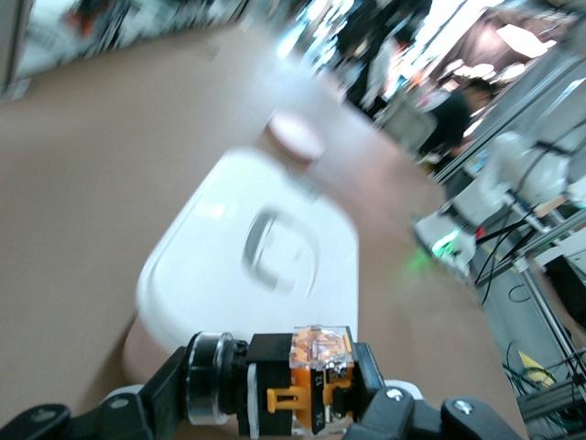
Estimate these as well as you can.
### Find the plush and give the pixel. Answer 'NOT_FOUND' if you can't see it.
NOT_FOUND

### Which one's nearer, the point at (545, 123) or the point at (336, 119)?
The point at (545, 123)

